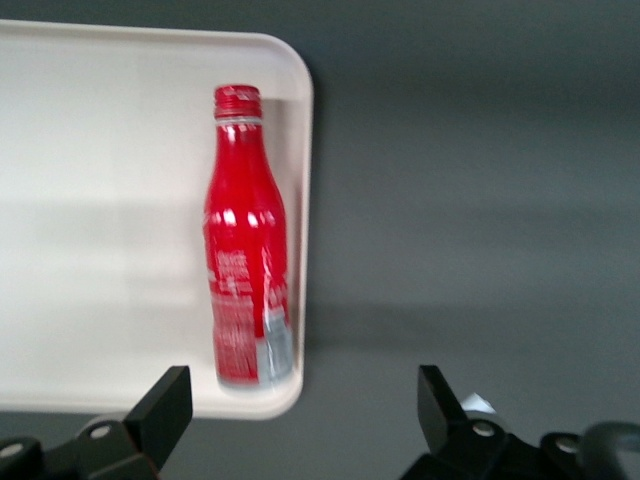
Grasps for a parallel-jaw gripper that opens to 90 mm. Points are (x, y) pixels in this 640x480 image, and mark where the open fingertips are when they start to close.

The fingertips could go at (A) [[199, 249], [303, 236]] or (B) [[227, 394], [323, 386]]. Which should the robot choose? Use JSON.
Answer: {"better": "A", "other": "slips"}

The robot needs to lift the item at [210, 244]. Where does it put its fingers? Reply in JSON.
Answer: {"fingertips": [[196, 244], [302, 240]]}

